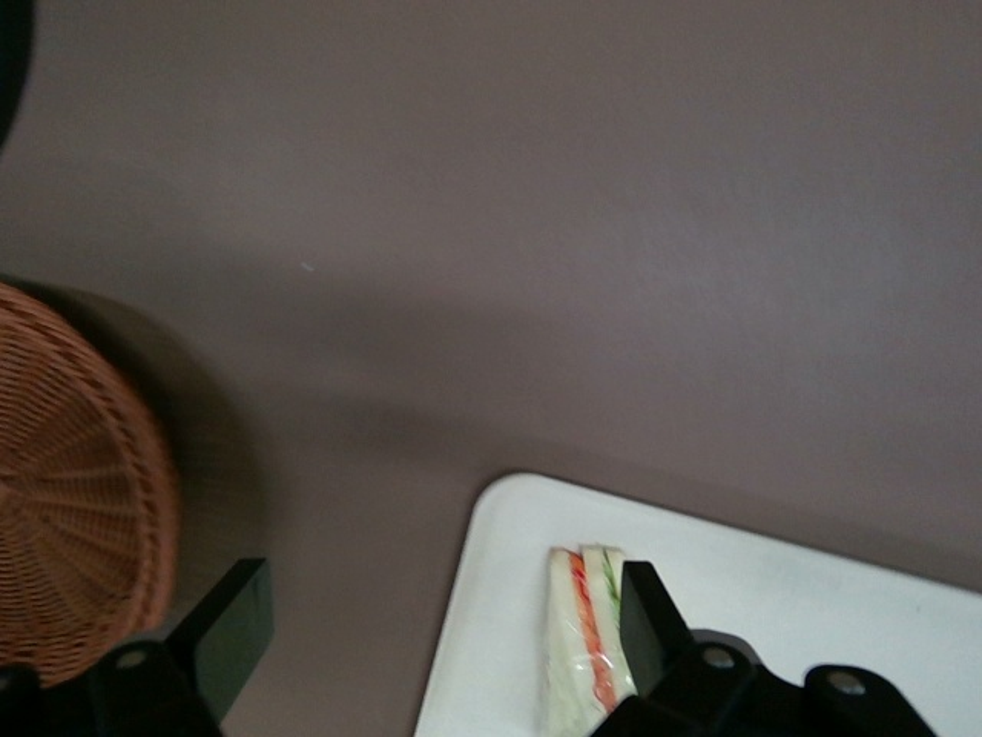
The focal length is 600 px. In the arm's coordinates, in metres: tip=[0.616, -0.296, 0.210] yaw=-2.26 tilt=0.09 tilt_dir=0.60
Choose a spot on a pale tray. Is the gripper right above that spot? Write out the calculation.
Pale tray: at (507, 553)
Where the gripper would land: (502, 413)
Gap right in the image ~ 0.003 m
Gap up in the image ~ -0.091 m
Image right, in the arm's axes = (cos(yaw), sin(yaw)) = (cos(-2.26), sin(-2.26)) = (-0.636, -0.772)
Image up, in the arm's axes = (-sin(yaw), cos(yaw)) = (0.772, -0.636)
Move = gap right * image right + gap up * image up = 0.003 * (-0.636, -0.772) + (-0.091) * (0.772, -0.636) = (-0.072, 0.056) m
Target = tip + move = (0.616, -0.296) + (-0.072, 0.056) = (0.544, -0.240) m
Length of the move = sqrt((-0.072)**2 + 0.056**2) = 0.091 m
Lined up (within 0.02 m)? 0.091 >= 0.02, so no
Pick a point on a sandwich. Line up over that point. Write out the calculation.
Sandwich: at (586, 639)
Where the gripper would land: (502, 413)
Gap right in the image ~ 0.054 m
Gap up in the image ~ -0.146 m
Image right, in the arm's axes = (cos(yaw), sin(yaw)) = (cos(-2.26), sin(-2.26)) = (-0.636, -0.772)
Image up, in the arm's axes = (-sin(yaw), cos(yaw)) = (0.772, -0.636)
Move = gap right * image right + gap up * image up = 0.054 * (-0.636, -0.772) + (-0.146) * (0.772, -0.636) = (-0.147, 0.051) m
Target = tip + move = (0.616, -0.296) + (-0.147, 0.051) = (0.469, -0.245) m
Length of the move = sqrt((-0.147)**2 + 0.051**2) = 0.156 m
Already lined up (within 0.02 m)? 0.156 >= 0.02, so no
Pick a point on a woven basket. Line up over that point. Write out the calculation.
Woven basket: at (69, 490)
Where the gripper would land: (502, 413)
Gap right in the image ~ -0.276 m
Gap up in the image ~ -0.049 m
Image right, in the arm's axes = (cos(yaw), sin(yaw)) = (cos(-2.26), sin(-2.26)) = (-0.636, -0.772)
Image up, in the arm's axes = (-sin(yaw), cos(yaw)) = (0.772, -0.636)
Move = gap right * image right + gap up * image up = -0.276 * (-0.636, -0.772) + (-0.049) * (0.772, -0.636) = (0.138, 0.244) m
Target = tip + move = (0.616, -0.296) + (0.138, 0.244) = (0.754, -0.052) m
Length of the move = sqrt(0.138**2 + 0.244**2) = 0.280 m
Already lined up (within 0.02 m)? 0.280 >= 0.02, so no
